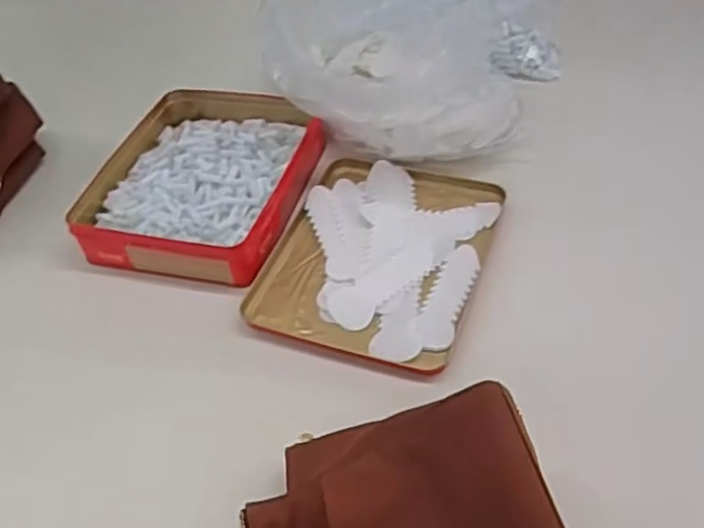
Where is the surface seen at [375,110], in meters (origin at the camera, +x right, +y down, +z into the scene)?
(0.024, -0.155, 0.685)

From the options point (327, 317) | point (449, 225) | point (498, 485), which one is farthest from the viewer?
point (449, 225)

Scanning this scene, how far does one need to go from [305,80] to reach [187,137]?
0.565ft

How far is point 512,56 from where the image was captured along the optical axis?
868 millimetres

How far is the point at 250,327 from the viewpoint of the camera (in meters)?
0.630

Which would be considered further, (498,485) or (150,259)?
(150,259)

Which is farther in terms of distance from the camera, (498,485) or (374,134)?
(374,134)

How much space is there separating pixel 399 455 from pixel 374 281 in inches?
9.10

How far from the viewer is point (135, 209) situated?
28.44 inches

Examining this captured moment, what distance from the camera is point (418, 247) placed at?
67.4 centimetres

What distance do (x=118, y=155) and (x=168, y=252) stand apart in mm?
161

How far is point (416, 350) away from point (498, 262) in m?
0.132

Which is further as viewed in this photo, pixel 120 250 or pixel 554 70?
pixel 554 70

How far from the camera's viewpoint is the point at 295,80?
73.2cm

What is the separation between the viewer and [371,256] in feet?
2.190

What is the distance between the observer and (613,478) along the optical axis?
590 millimetres

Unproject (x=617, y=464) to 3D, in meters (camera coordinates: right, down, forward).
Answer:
(0.235, 0.178, 0.593)

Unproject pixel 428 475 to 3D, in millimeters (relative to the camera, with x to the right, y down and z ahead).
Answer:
(48, 134, 427)

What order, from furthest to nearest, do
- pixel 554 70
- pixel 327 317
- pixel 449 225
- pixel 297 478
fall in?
pixel 554 70 → pixel 449 225 → pixel 327 317 → pixel 297 478

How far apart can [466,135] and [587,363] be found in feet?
0.900

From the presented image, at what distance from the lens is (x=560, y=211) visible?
697mm

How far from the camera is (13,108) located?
79.7cm

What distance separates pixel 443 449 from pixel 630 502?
253mm
